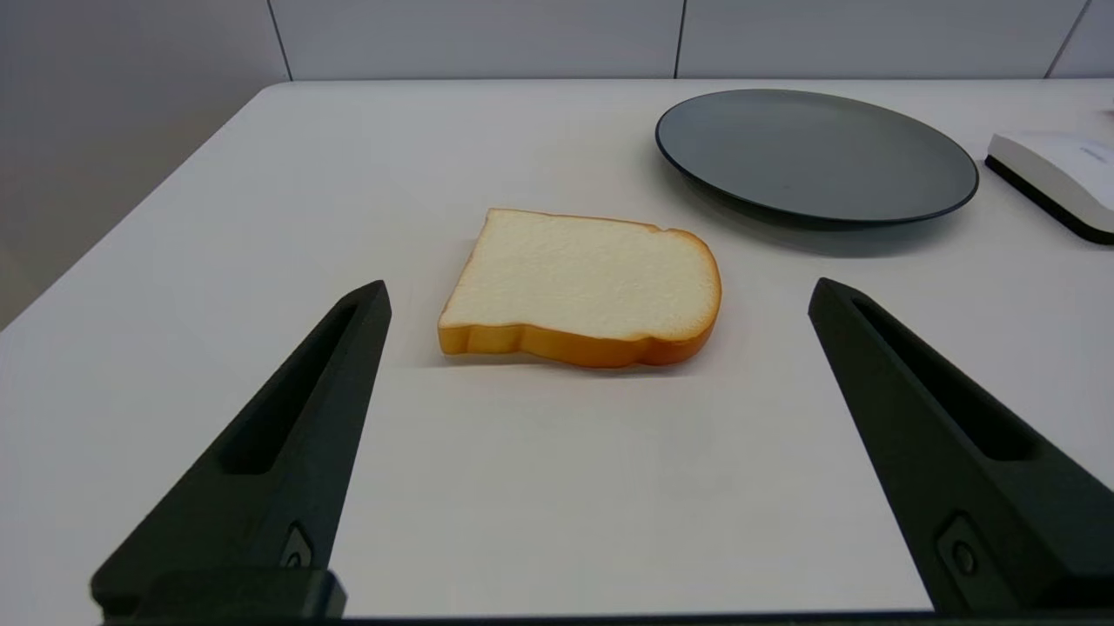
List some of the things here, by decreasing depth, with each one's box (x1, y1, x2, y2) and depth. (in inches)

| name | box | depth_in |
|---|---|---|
| gray plate | [655, 90, 979, 223] | 17.1 |
| white bread slice | [438, 209, 721, 367] | 11.3 |

